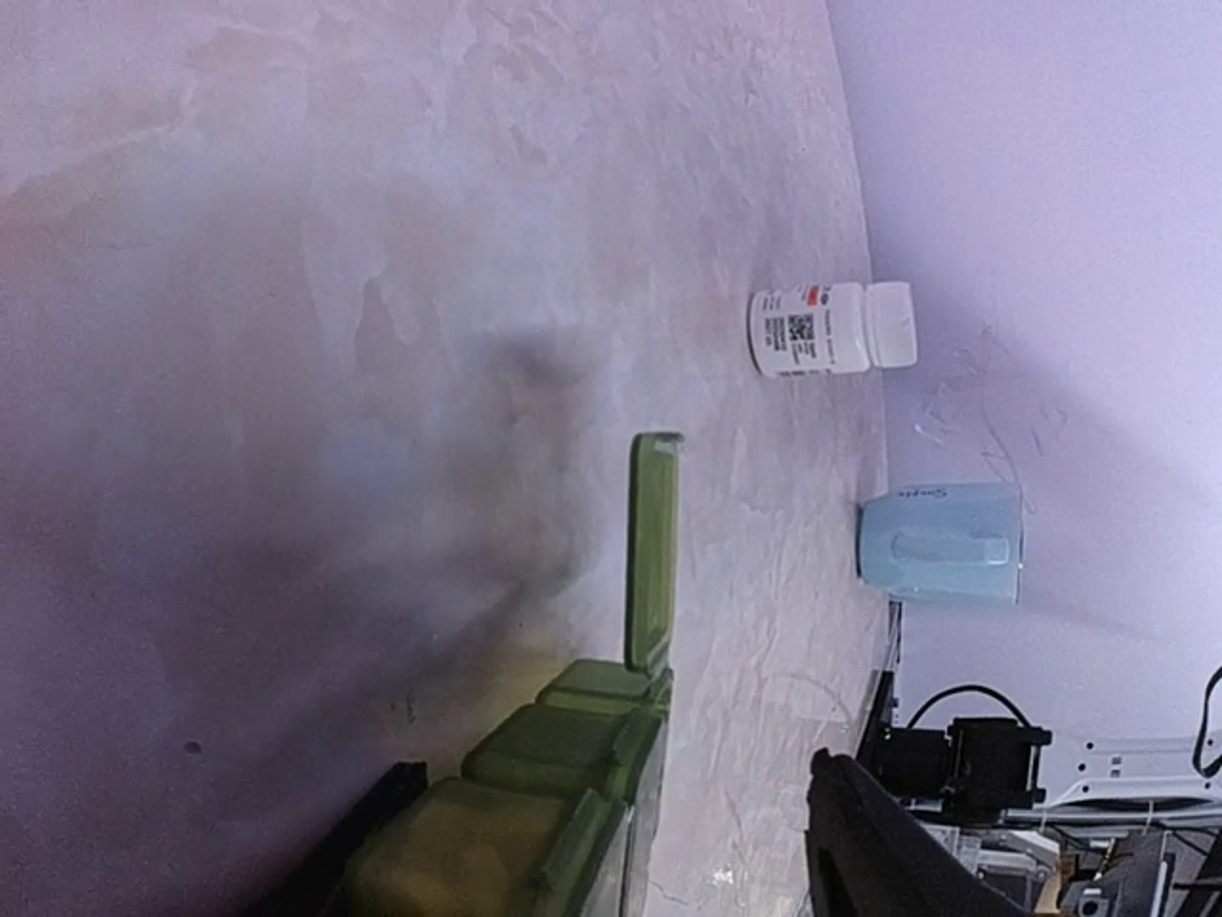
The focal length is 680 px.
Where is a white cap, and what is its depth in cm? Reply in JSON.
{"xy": [888, 300], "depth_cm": 21.3}
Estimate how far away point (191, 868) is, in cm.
6.1
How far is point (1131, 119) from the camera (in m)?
0.441
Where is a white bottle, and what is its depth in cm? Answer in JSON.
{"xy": [842, 325], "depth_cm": 21.9}
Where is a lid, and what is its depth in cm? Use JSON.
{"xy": [655, 449], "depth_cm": 10.7}
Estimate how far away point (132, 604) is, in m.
0.061
